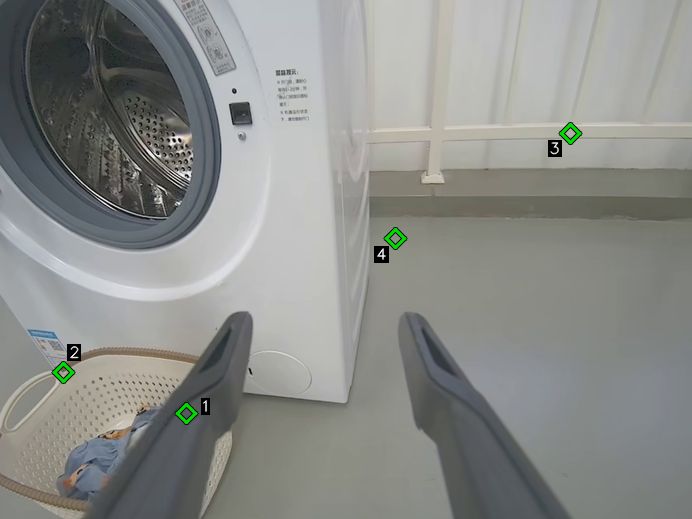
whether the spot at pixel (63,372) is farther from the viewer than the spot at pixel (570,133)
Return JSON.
{"result": false}
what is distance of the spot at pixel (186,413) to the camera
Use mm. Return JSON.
{"result_mm": 65}
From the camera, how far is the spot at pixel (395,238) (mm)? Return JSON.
{"result_mm": 1031}
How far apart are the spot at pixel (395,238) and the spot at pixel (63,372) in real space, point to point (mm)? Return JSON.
{"result_mm": 786}
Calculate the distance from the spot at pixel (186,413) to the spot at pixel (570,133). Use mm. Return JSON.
{"result_mm": 1232}
